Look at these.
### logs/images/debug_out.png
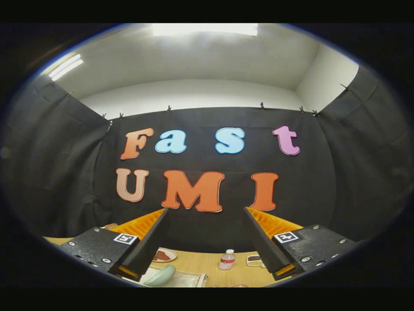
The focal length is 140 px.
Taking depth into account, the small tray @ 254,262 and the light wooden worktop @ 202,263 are 9.9 in apart.
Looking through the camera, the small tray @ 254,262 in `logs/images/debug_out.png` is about 18.0 in away.
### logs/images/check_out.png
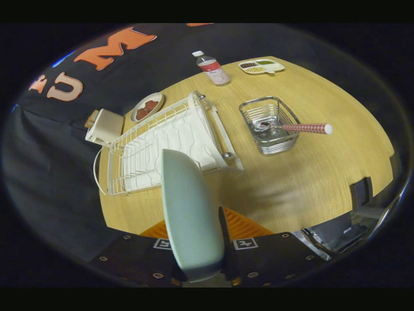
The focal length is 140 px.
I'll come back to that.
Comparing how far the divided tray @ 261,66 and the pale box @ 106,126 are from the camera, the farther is the pale box.
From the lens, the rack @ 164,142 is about 16.4 in away.
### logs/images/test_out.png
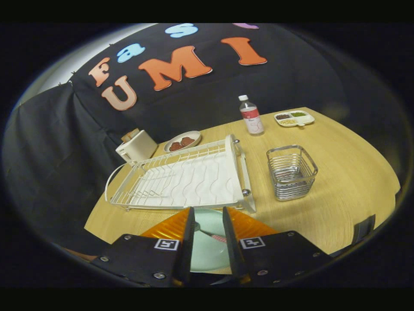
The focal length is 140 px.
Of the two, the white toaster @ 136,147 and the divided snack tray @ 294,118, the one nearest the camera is the divided snack tray.
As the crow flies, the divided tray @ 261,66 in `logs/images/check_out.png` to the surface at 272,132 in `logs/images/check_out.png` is 11.7 in.
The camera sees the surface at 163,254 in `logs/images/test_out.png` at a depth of 2.2 in.
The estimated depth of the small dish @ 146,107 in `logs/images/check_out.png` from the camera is 20.3 in.
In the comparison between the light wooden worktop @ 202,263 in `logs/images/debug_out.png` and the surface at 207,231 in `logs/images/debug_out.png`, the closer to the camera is the light wooden worktop @ 202,263 in `logs/images/debug_out.png`.
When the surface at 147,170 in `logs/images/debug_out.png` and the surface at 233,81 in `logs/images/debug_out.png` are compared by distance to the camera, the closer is the surface at 147,170 in `logs/images/debug_out.png`.
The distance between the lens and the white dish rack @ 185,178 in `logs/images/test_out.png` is 16.2 in.
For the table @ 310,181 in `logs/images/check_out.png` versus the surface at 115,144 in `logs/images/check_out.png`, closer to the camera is the table @ 310,181 in `logs/images/check_out.png`.
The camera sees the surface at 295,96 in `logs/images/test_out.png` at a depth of 21.7 in.
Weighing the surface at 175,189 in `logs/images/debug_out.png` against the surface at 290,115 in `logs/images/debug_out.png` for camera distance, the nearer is the surface at 175,189 in `logs/images/debug_out.png`.
